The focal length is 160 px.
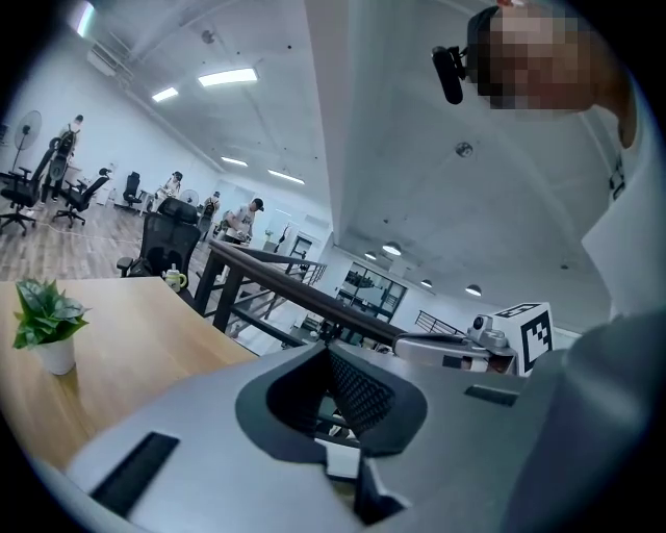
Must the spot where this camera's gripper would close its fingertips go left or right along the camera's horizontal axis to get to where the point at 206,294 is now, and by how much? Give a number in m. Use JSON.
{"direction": "left", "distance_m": 0.618}

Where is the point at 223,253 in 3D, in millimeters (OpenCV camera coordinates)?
(-465, -56, 592)

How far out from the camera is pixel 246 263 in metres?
0.590

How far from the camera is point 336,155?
4.632 ft

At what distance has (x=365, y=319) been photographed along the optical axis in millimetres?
585

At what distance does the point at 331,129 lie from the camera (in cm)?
107.6

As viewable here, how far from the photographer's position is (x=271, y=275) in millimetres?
588

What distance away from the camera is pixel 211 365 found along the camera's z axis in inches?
12.66

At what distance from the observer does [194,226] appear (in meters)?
1.122

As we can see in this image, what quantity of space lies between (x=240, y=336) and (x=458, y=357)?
1.752m

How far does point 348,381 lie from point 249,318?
0.666 m

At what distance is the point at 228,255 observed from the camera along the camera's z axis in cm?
59.2

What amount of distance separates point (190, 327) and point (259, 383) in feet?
1.896

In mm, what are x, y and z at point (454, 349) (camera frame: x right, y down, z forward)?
(124, 84, 125)

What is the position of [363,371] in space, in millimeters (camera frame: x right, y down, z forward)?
(15, 50, 67)

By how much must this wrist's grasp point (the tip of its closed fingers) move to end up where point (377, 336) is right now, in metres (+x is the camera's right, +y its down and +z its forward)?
(0.170, 0.224, 0.467)

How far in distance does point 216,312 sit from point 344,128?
1.541 m

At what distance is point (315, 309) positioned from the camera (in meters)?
0.587

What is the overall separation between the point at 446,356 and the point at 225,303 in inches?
30.20

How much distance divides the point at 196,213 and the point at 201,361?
137.7 cm
